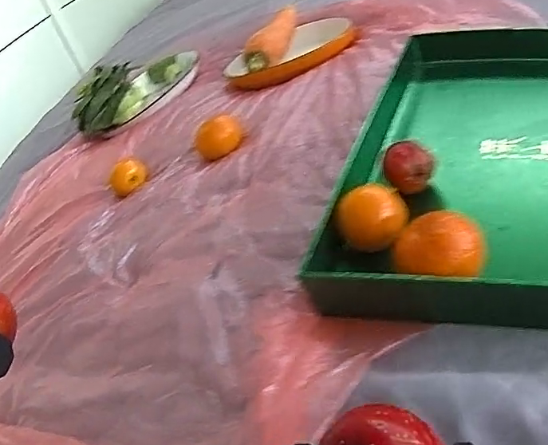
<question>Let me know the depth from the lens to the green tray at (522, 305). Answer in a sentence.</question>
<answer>The green tray at (522, 305) is at a depth of 0.197 m.</answer>
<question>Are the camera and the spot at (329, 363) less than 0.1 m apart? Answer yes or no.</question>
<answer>no</answer>
